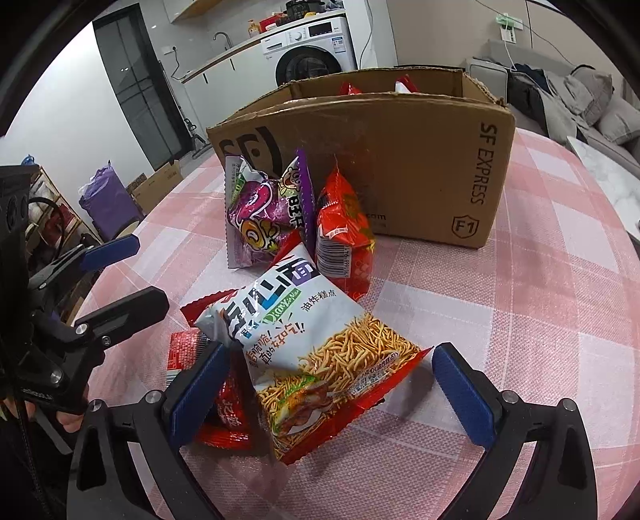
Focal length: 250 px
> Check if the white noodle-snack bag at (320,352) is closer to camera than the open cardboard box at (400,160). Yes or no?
yes
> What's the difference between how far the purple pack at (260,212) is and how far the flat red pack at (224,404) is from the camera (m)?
~0.035 metres
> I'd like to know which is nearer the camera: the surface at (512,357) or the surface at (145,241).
the surface at (512,357)
